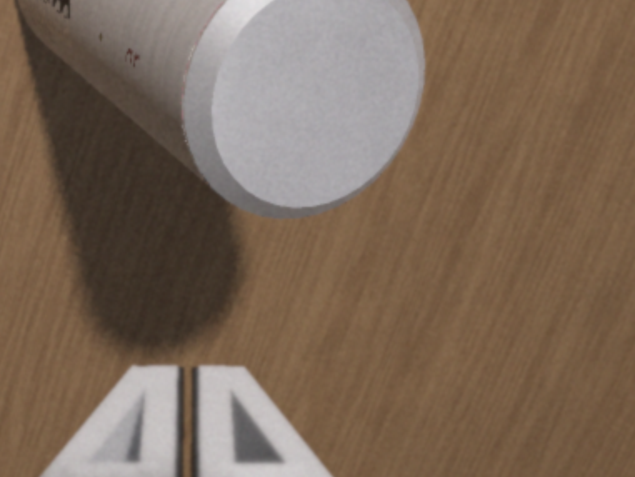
(1) Which is farther away in this picture, the can at 227,42 or the spot at 45,397?
Solution: spot at 45,397
(2) How far back from the lens is the spot at 422,155? [centimeters]
Solution: 41.3
(3) Depth comparison between the spot at 212,286 and the spot at 365,44: which is farther?
Solution: spot at 212,286
(4) Which one is farther, camera-wise: the spot at 347,110 or the spot at 504,427?
Solution: spot at 504,427
(5) How far apart, point to point, are the spot at 347,110 and the can at 227,42? [centimeters]
Solution: 3.0
(6) Looking at this photo, what's the depth of the spot at 565,341? [centimeters]
Solution: 48.4
